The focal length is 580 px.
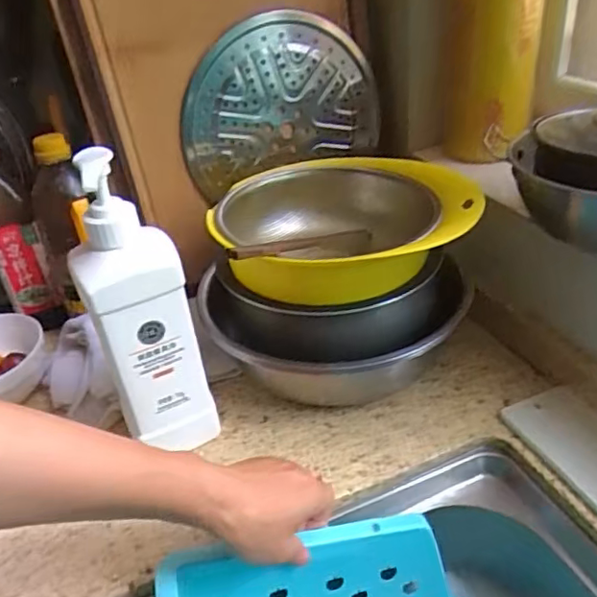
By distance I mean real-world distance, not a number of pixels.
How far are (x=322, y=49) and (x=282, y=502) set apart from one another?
519 millimetres

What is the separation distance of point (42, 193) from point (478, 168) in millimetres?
505

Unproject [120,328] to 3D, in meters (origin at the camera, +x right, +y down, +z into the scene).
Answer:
(-0.142, 0.024, 0.465)

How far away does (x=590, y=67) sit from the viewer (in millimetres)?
728

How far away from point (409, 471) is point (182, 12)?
1.814 feet

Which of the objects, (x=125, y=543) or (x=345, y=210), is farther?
(x=345, y=210)

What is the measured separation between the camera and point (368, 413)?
1.916 ft

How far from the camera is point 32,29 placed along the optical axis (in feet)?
2.483

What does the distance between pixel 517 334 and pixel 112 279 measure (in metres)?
0.438

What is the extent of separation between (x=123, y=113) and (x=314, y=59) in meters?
0.231

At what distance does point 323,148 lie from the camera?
745mm

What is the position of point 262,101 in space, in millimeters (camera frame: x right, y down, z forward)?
(-42, -232, 685)

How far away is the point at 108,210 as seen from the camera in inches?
17.39

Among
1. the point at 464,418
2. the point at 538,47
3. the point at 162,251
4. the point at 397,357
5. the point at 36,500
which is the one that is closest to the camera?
the point at 36,500

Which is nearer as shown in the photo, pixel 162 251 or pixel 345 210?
pixel 162 251

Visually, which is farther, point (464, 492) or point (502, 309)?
point (502, 309)

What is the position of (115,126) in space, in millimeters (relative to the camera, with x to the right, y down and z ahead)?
(-203, -191, 647)

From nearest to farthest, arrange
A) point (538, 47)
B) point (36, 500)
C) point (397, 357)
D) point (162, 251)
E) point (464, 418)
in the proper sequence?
point (36, 500) < point (162, 251) < point (397, 357) < point (464, 418) < point (538, 47)

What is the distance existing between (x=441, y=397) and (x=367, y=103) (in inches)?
14.87

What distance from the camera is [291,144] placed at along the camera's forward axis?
0.733 meters

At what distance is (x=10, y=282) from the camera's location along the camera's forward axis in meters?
0.718

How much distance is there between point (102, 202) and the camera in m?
0.440

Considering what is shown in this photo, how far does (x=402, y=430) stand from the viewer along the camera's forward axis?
565 millimetres
